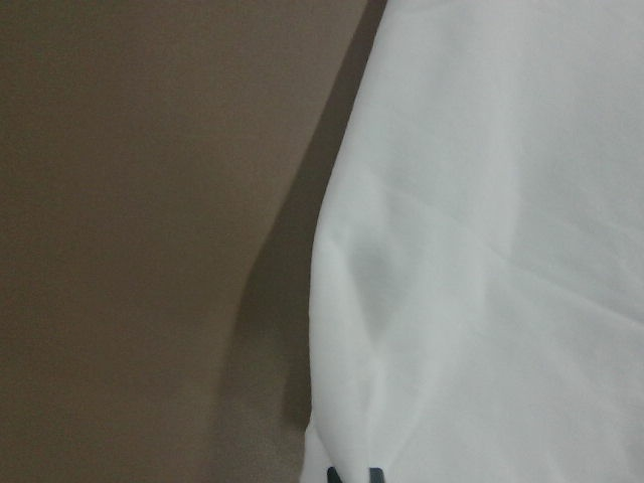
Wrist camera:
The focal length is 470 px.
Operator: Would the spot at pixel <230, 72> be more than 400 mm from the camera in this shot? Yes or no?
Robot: No
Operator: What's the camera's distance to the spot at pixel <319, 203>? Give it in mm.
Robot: ~181 mm
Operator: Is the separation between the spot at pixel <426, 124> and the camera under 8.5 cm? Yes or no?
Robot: No
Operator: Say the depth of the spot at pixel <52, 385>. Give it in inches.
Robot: ~6.4 in
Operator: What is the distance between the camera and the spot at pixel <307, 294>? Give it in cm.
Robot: ~18.2 cm
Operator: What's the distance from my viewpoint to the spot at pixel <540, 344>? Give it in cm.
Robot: ~20.5 cm
